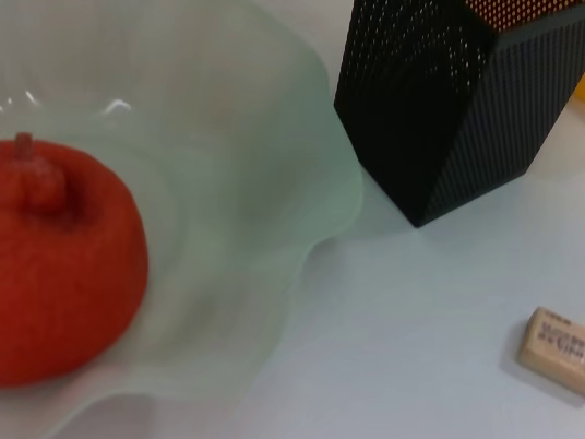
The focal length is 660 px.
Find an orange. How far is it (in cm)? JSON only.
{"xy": [60, 260], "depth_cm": 19.9}
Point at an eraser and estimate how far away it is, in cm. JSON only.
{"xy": [569, 351], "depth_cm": 25.2}
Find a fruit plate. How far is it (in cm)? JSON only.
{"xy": [273, 196], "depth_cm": 26.4}
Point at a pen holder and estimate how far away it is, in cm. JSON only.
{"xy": [468, 64], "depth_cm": 22.7}
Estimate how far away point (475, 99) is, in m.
0.235
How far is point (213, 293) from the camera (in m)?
0.250
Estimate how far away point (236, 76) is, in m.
0.285
